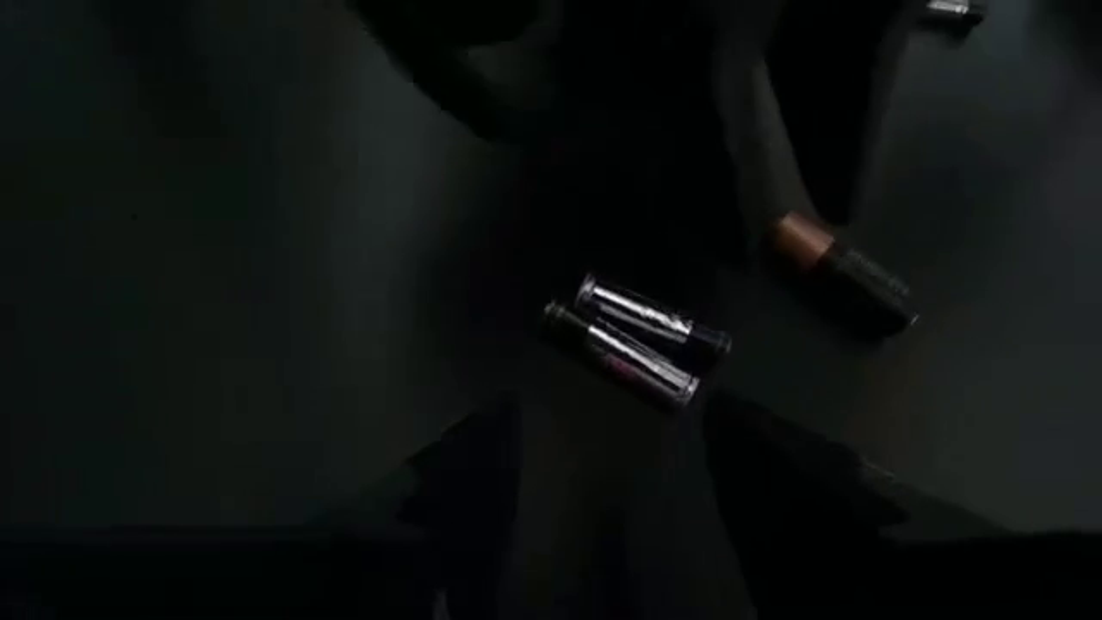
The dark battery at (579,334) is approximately 1 centimeter in width.
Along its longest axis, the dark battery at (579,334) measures 4 centimeters.
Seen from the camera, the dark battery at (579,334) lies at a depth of 15 centimeters.
